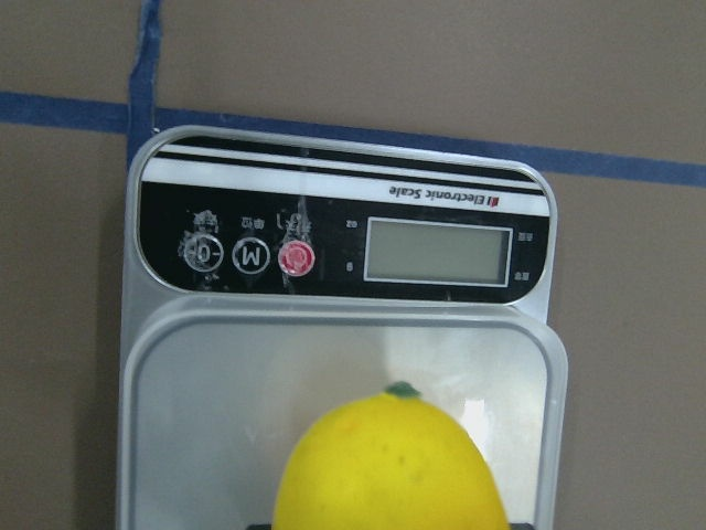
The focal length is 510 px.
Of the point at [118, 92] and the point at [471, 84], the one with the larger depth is the point at [471, 84].
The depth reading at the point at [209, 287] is 17.7 cm.
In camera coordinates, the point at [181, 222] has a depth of 17.2 cm.
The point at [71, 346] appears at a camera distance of 18.4 cm.
